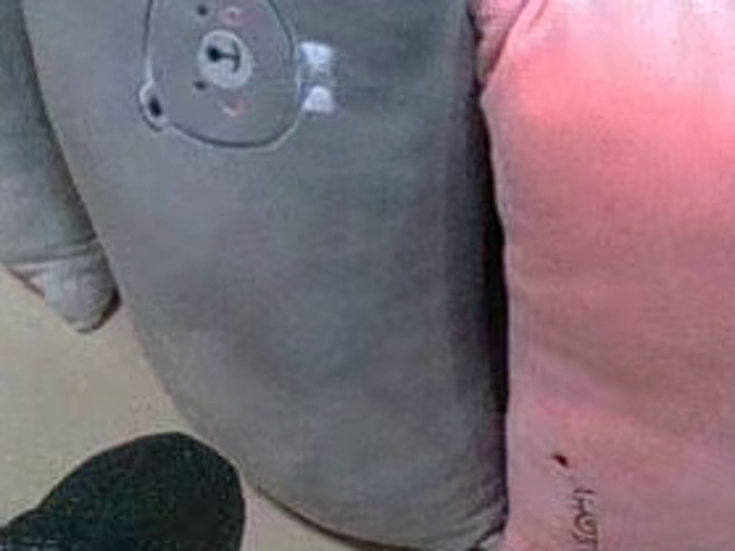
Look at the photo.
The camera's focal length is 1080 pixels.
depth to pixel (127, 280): 0.563 meters
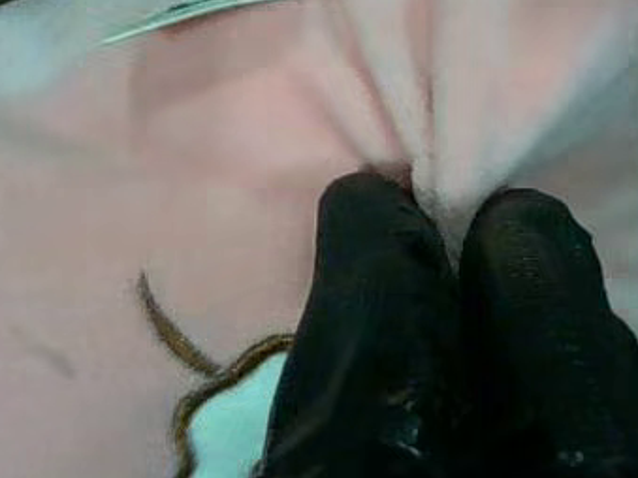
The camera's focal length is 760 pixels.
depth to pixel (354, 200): 0.086 meters
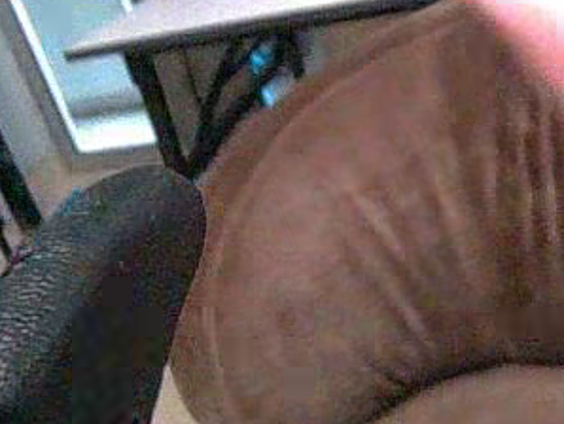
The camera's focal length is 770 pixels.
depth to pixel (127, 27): 1.040 meters
